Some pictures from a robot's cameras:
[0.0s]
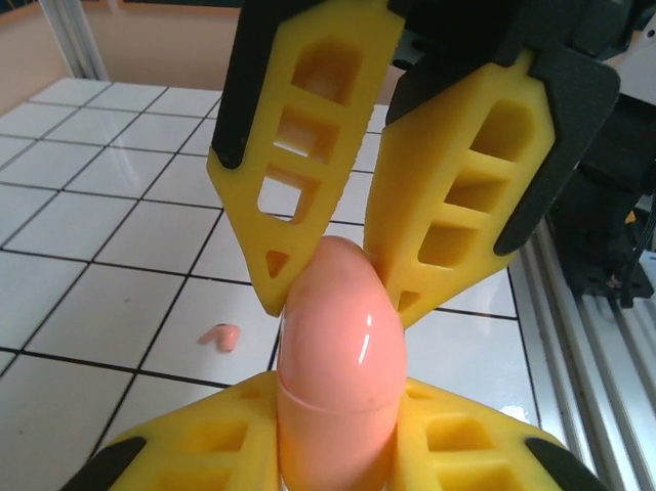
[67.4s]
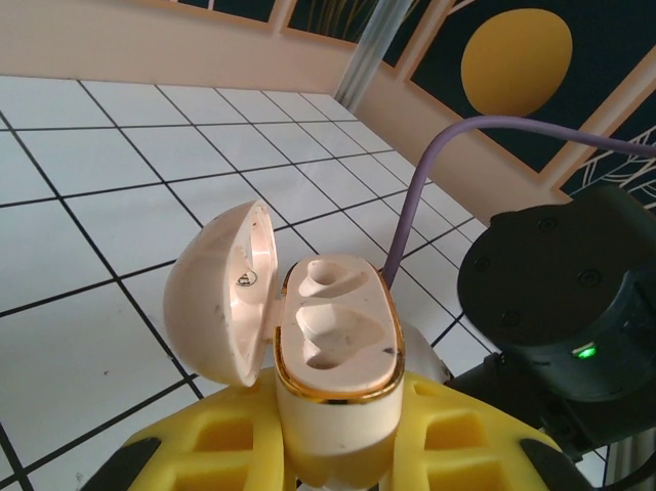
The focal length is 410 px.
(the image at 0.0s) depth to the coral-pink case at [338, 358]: 6.1 centimeters
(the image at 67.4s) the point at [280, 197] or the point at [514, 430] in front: the point at [514, 430]
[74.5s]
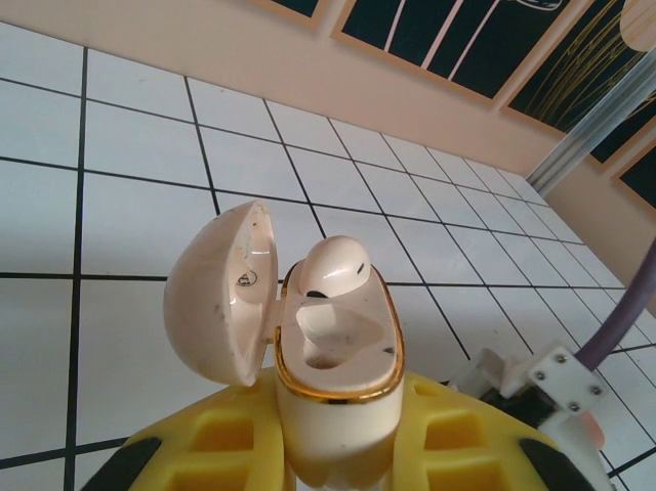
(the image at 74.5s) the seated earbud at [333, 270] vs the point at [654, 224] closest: the seated earbud at [333, 270]
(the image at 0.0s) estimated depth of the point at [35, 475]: 25.7 centimeters
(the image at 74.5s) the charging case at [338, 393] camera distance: 5.9 centimeters
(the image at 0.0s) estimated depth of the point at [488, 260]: 8.8 centimeters
